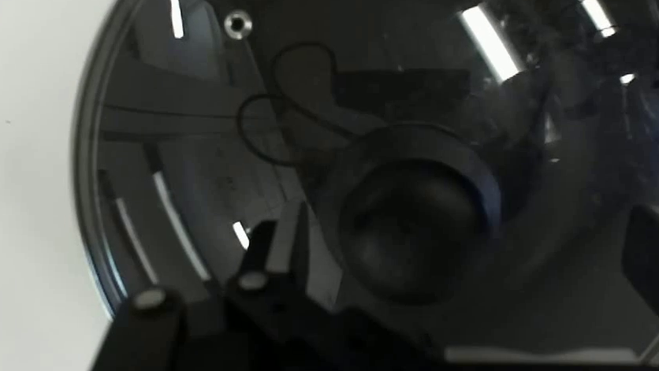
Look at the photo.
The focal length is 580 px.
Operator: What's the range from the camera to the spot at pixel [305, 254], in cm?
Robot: roughly 13.7 cm
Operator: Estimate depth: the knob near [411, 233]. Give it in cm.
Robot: roughly 16.6 cm
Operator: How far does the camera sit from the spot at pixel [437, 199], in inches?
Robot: roughly 6.5 in
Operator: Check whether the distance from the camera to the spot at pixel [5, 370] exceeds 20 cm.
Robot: yes
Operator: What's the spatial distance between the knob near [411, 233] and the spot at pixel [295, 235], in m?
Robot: roughly 0.043 m
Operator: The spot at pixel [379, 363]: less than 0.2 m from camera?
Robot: yes
